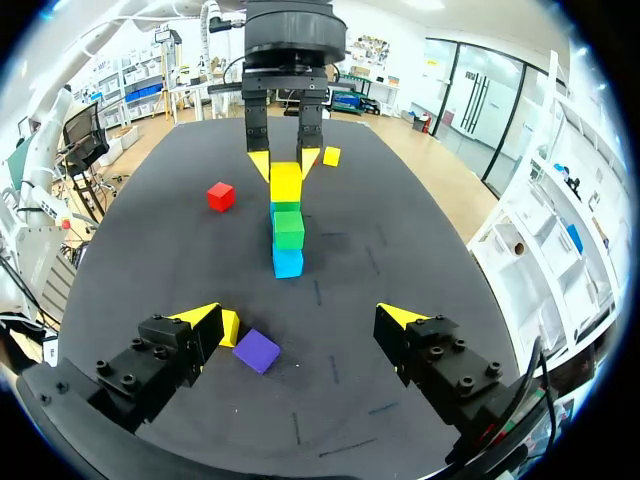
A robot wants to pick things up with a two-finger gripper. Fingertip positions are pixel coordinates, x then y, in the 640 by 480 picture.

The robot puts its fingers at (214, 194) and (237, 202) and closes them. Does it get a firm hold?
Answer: Yes

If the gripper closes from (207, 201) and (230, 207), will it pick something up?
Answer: Yes

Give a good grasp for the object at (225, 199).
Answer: [[205, 200], [239, 201]]

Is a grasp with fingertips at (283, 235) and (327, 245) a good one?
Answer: No

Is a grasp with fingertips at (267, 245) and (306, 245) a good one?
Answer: Yes

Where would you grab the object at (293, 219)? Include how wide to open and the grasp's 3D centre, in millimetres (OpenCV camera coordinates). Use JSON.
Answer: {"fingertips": [[263, 247], [310, 246]], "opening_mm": 53, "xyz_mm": [-22, 15, 235]}

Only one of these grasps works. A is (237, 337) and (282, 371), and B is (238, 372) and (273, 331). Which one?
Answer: B

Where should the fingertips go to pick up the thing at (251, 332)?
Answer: [[244, 376], [273, 333]]

